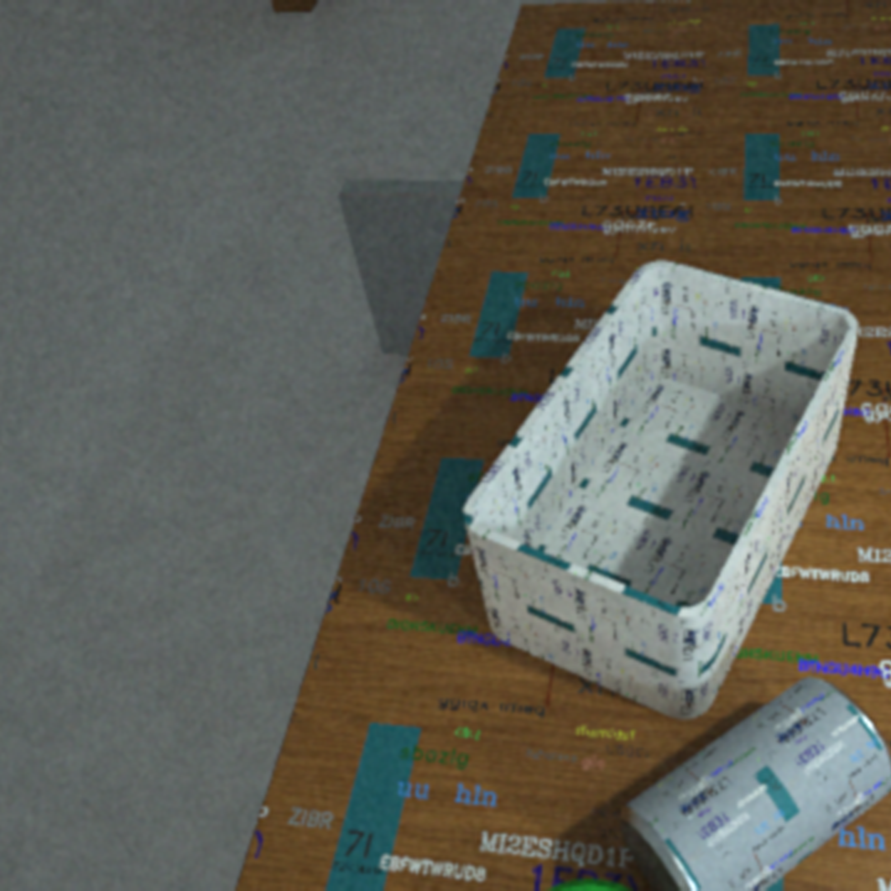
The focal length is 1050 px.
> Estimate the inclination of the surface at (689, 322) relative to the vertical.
approximately 0°
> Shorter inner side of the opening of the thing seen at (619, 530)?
approximately 5.2 in
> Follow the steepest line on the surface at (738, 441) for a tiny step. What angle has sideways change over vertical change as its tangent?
approximately 90°
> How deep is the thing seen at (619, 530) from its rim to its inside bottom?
approximately 4.0 in
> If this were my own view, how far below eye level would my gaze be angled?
approximately 48°
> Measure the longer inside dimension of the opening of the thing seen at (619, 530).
approximately 8.9 in
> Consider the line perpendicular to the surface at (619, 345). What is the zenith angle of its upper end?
approximately 90°
